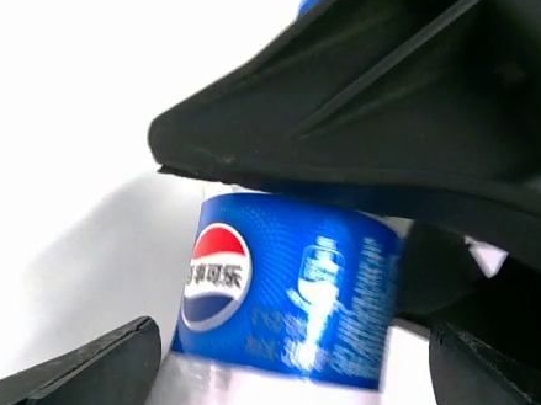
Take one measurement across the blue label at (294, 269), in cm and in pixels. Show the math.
Real size ≈ 3.7 cm
Edges: (274, 371), (308, 203)
Size in pixels = √((308 - 274)² + (371 - 203)²) = 171 px
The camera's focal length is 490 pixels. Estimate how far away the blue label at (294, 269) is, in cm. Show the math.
Depth = focal length · real size / size in pixels = 490 · 3.7 / 171 = 10.6 cm
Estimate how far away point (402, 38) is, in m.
0.11
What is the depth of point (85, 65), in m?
0.28
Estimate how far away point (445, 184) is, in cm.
8.6
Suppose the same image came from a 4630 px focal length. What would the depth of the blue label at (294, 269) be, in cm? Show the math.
Depth = focal length · real size / size in pixels = 4630 · 3.7 / 171 = 100.2 cm
